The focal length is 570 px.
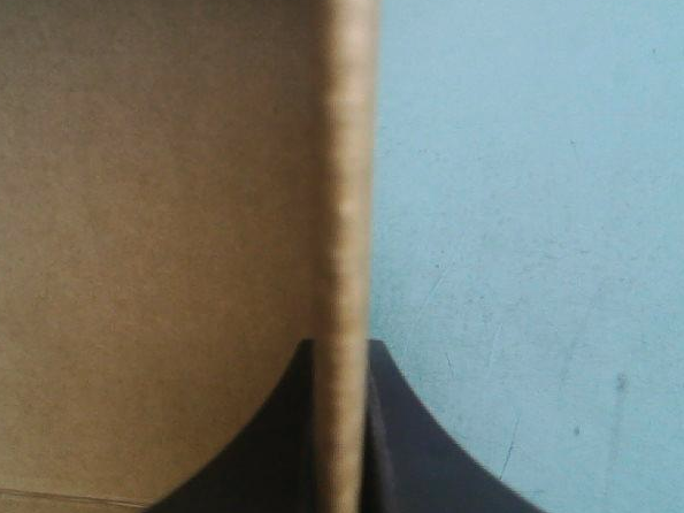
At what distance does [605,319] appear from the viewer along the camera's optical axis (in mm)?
335

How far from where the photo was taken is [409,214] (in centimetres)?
35.1

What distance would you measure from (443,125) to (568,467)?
212mm

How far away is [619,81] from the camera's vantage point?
0.369m

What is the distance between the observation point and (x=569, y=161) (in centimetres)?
35.7

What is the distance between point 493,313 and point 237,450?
0.278 m

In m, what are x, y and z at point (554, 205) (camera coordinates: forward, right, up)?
(0.351, 0.131, 0.032)

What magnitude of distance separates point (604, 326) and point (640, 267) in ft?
0.141

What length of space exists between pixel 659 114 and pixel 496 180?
0.374 feet

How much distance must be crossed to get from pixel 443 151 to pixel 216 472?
12.30 inches

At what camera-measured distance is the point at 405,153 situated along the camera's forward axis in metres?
0.360

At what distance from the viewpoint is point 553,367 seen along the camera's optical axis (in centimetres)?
32.9

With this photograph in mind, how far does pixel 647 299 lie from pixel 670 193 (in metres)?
0.069

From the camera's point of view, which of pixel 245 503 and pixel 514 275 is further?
pixel 514 275

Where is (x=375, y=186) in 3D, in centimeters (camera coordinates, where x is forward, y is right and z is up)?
(35.4, 2.1, 4.4)

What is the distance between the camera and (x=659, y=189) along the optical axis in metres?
0.352

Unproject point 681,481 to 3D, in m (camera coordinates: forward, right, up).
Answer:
(0.314, 0.181, -0.120)

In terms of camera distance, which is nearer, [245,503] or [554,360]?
[245,503]

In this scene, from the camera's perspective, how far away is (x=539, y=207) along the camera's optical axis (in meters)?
0.351

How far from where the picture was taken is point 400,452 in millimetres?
79
